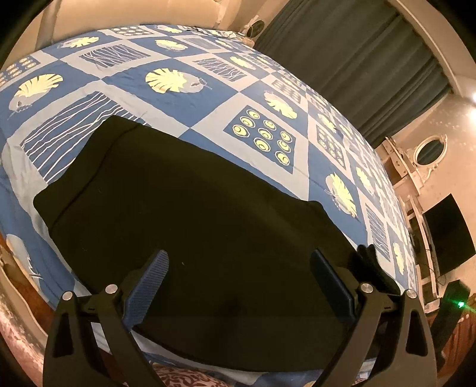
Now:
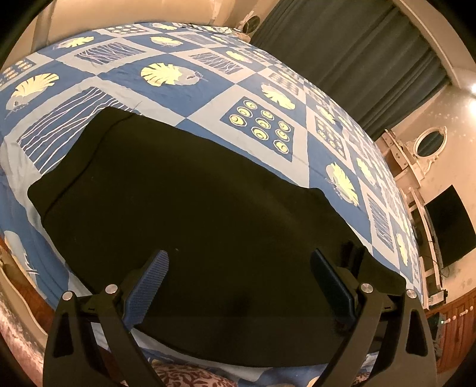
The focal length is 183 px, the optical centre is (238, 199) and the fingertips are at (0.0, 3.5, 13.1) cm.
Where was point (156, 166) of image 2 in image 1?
[161, 180]
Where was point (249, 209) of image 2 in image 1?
[250, 223]
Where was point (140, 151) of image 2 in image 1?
[145, 163]
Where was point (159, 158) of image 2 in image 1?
[164, 172]
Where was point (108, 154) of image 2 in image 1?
[113, 165]
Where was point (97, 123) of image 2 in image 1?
[102, 134]
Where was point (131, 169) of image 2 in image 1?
[137, 182]
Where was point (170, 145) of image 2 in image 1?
[175, 158]
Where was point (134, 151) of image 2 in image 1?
[140, 164]
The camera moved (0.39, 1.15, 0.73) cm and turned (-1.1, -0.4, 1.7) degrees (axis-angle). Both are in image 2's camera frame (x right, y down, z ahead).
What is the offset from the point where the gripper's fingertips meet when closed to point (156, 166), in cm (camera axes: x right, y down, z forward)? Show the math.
Match in image 1: (161, 180)
Lens distortion: too large to triangulate
Estimated depth ~ 15.4 cm
Right of the camera ~ -7.6 cm
Down from the camera ~ -3.0 cm
From the fingertips = (right, down, depth) - fingertips = (-7.6, -3.0, 15.4) - (0.0, 3.5, 13.1) = (-7.6, -6.5, 2.3) cm
Between the fingers? no
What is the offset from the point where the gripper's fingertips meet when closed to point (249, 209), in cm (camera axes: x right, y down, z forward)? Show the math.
Match in image 1: (250, 223)
Lens distortion: too large to triangulate
Estimated depth ~ 17.7 cm
Right of the camera = (x - centre x) * depth / focal length = (249 - 238) * 17.7 / 183 = 1.1 cm
Down from the camera = (y - centre y) * depth / focal length = (209 - 199) * 17.7 / 183 = 1.0 cm
From the fingertips = (right, down, depth) - fingertips = (1.1, 1.0, 17.7) - (0.0, 3.5, 13.1) = (1.1, -2.5, 4.6) cm
Between the fingers? no
